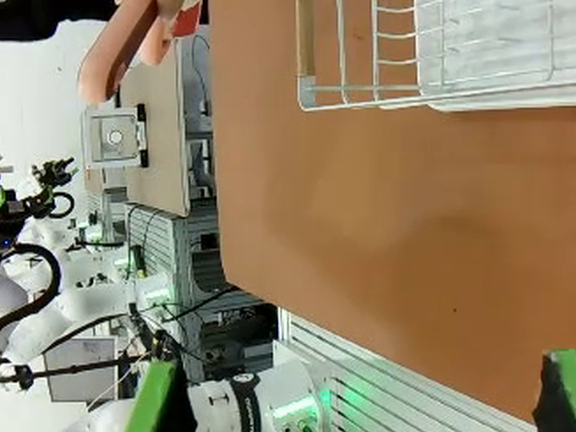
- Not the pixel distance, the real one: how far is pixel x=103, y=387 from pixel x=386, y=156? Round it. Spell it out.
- One hundred eight inches.
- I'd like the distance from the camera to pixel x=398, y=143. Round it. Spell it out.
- Twenty-six inches.
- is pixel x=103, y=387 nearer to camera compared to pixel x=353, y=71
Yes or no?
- No.
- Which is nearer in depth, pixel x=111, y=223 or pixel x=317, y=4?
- Pixel x=317, y=4.
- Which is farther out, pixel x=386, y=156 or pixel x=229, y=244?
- Pixel x=229, y=244.
